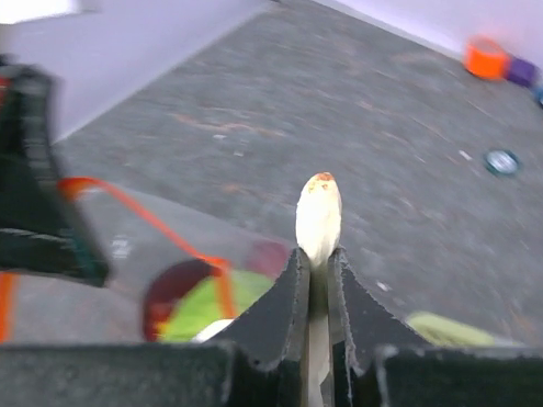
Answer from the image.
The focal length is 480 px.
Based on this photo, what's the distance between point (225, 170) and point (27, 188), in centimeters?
36.9 centimeters

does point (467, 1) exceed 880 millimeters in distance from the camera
no

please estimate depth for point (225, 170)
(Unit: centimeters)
61.9 centimeters

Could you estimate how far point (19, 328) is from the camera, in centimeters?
53.9 centimeters

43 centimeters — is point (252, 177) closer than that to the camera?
no

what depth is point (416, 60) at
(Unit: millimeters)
678 millimeters

